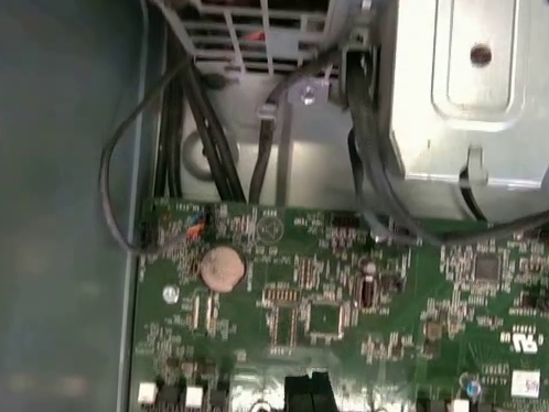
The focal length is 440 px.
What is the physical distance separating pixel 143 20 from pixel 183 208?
0.282 feet

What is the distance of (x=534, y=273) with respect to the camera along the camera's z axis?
0.200 meters

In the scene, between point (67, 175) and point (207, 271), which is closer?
point (67, 175)

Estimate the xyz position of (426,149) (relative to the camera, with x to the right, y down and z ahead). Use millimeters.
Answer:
(42, -16, 121)

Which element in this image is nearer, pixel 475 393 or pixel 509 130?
pixel 509 130

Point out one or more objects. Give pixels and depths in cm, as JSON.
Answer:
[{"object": "green circuit board", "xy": [319, 307], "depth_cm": 20.2}]

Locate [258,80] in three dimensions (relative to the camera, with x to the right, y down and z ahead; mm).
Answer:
(-8, -62, 218)

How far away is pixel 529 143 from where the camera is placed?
12.0 centimetres

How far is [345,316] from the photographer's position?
20.2cm

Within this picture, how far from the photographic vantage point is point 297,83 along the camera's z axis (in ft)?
0.703

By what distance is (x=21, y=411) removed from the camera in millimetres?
123

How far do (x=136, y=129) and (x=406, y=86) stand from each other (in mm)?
123

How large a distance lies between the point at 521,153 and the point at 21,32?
0.139 meters

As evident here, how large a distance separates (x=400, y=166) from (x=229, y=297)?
0.112 meters

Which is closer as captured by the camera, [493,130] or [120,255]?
[493,130]

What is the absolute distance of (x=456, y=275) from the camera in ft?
0.660

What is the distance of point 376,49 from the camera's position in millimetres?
140

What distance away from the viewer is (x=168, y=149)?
220 millimetres
